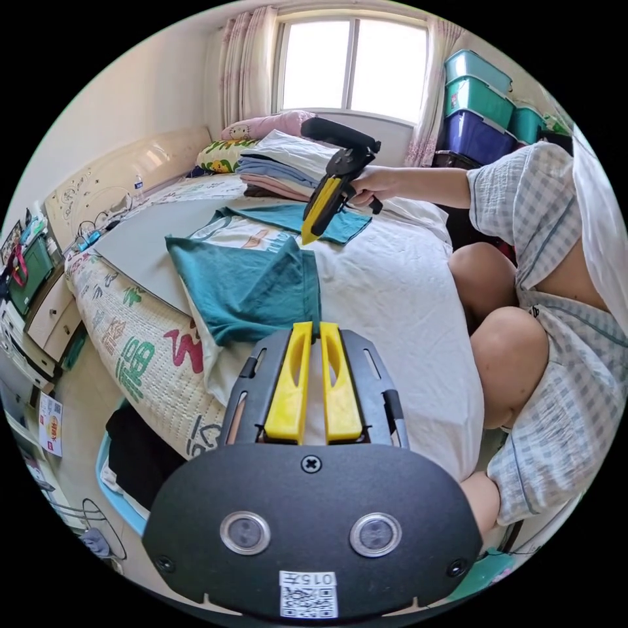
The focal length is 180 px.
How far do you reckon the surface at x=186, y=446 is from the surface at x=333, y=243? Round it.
Approx. 15 inches.
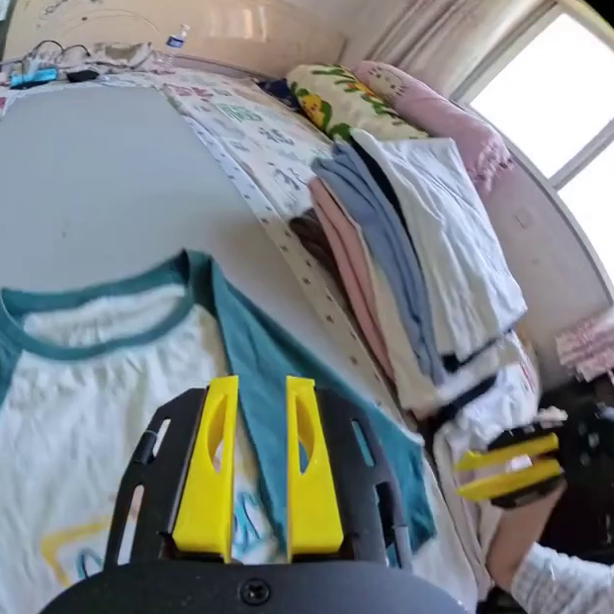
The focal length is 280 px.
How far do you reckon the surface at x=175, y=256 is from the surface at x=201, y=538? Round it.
Approx. 10 inches.
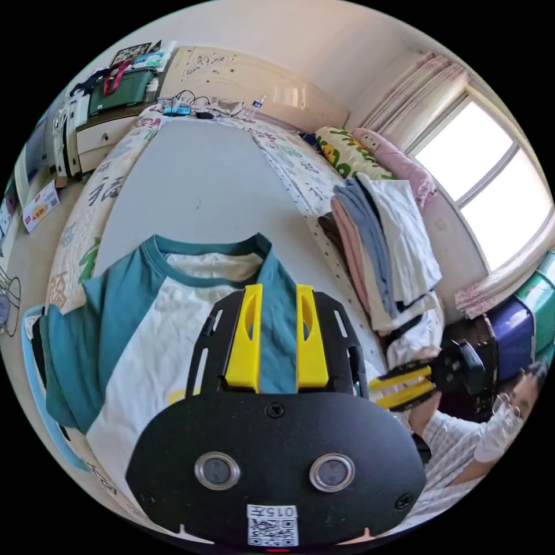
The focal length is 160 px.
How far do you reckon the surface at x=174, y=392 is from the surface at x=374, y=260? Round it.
Approx. 16 inches.
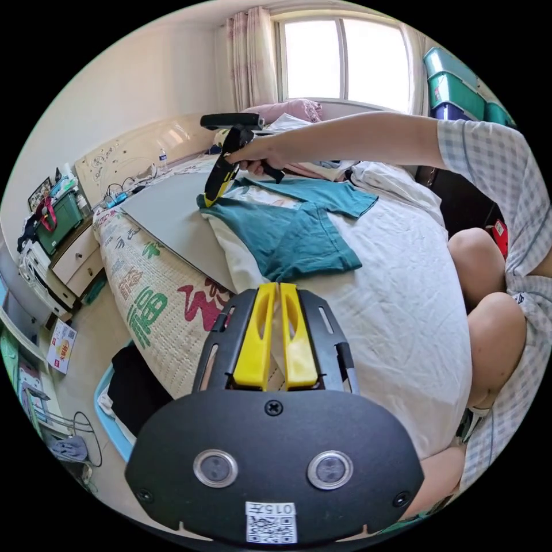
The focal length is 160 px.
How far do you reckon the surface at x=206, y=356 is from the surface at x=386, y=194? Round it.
Approx. 22 inches.
